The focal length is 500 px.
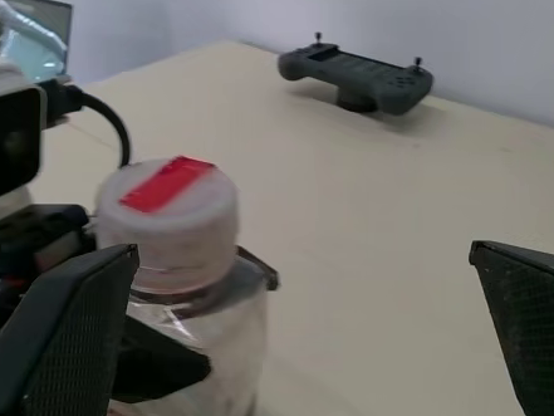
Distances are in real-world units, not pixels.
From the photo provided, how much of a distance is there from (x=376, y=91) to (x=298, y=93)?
156 mm

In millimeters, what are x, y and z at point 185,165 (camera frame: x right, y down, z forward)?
(-30, -14, 163)

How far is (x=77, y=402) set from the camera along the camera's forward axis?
6.9 centimetres

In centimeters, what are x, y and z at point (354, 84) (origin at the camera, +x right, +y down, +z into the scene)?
(10.3, -16.3, 65.9)

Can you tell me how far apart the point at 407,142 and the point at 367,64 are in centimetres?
14.1

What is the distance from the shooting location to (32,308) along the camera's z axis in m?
0.069

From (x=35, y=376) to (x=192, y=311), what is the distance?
95 millimetres

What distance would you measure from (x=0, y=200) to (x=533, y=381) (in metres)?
0.195

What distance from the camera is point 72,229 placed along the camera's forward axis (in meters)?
0.199

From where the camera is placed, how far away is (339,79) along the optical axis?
2.215 feet

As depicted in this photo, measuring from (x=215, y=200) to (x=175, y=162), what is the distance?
2.5 cm

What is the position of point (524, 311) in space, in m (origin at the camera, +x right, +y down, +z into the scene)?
(0.042, 0.018, 0.086)

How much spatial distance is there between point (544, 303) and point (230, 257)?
96mm

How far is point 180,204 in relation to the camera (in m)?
0.146

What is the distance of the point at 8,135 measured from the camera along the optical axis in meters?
0.180

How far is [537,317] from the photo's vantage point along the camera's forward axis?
0.269 ft

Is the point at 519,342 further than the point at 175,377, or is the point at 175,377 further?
the point at 175,377

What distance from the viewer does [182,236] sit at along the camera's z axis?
0.140 meters

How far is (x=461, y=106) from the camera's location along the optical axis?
71.3 centimetres
